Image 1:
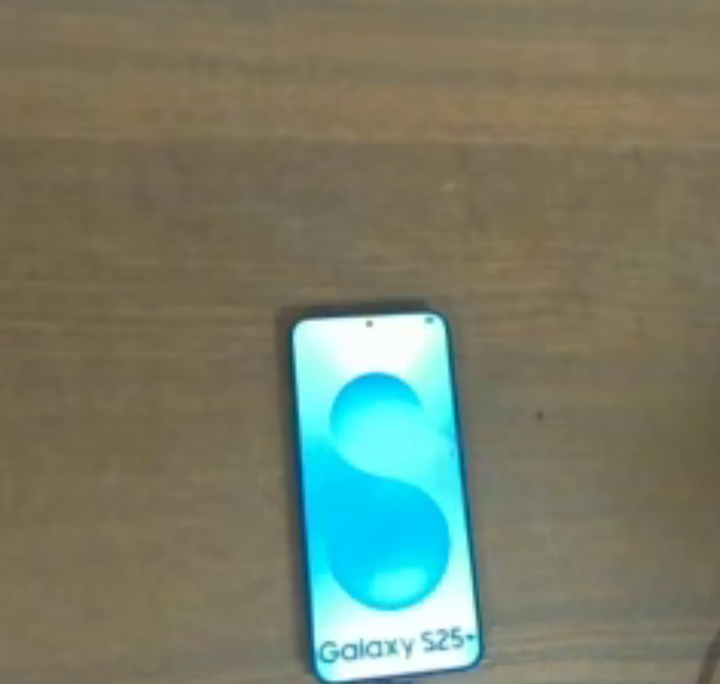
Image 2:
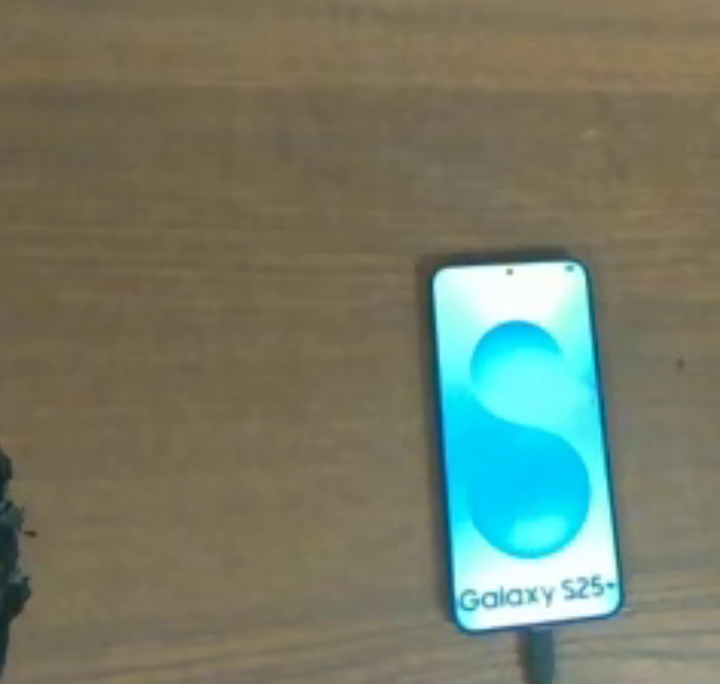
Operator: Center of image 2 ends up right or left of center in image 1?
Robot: Left
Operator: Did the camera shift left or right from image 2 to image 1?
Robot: Right
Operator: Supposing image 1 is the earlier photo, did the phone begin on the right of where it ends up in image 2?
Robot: No
